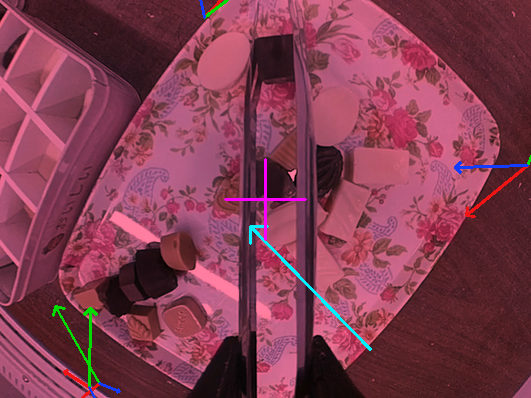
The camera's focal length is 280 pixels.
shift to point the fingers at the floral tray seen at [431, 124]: Right: 11.1 centimeters, then up: 6.5 centimeters
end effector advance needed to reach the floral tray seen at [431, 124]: 11.3 centimeters
